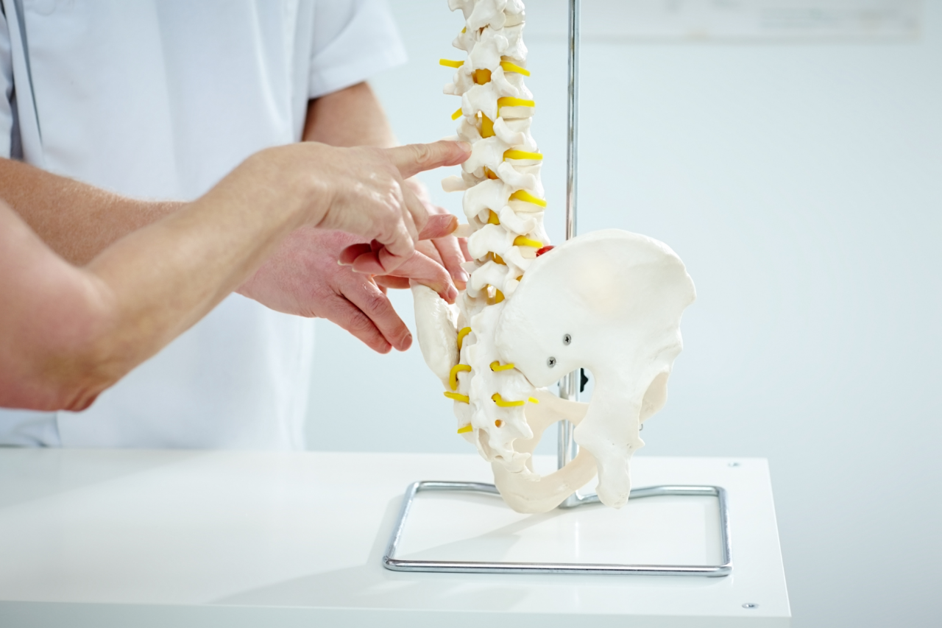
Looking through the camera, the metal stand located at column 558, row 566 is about 1.14 m away.
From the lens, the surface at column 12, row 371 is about 0.91 m away.
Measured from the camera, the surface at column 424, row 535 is 1.22 m away.
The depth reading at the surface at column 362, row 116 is 1.57 m.
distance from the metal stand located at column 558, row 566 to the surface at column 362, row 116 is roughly 0.63 m
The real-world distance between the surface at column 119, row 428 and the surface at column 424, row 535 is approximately 0.43 m.
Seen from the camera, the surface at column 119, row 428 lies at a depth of 1.50 m.
